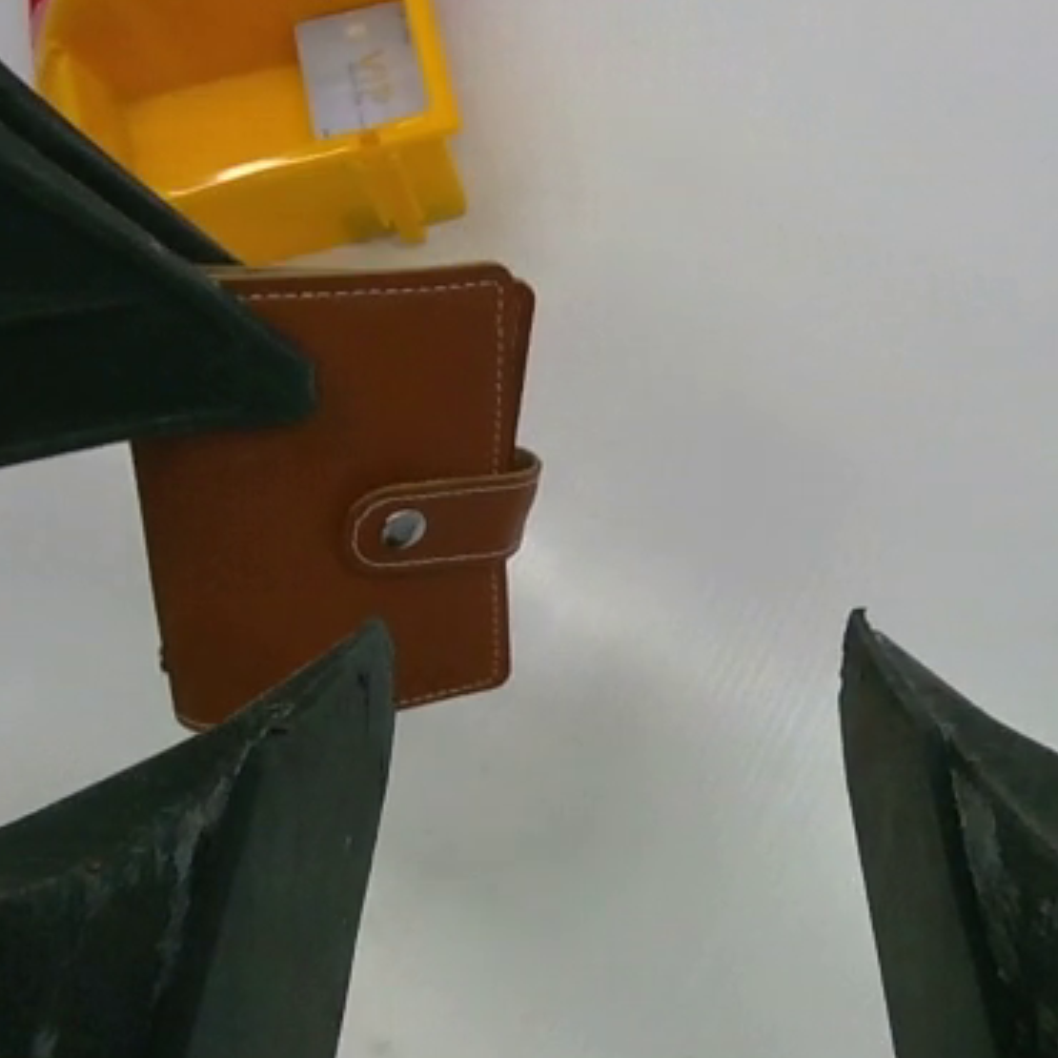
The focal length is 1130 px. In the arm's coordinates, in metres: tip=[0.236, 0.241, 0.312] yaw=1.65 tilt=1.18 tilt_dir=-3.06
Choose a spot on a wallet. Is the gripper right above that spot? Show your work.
Wallet: pixel (381, 507)
Where the gripper would land: (656, 795)
Offset right in the image ~ -0.050 m
Offset up in the image ~ 0.042 m
Image right, in the arm's axes = (cos(yaw), sin(yaw)) = (cos(1.65), sin(1.65)) = (-0.079, 0.997)
Image up, in the arm's axes = (-sin(yaw), cos(yaw)) = (-0.997, -0.079)
Move = offset right * image right + offset up * image up = -0.050 * (-0.079, 0.997) + 0.042 * (-0.997, -0.079) = (-0.038, -0.053) m
Target = tip + move = (0.236, 0.241) + (-0.038, -0.053) = (0.198, 0.188) m
Distance to move = sqrt((-0.038)**2 + (-0.053)**2) = 0.065 m
Lined up (within 0.02 m)? 0.065 >= 0.02, so no
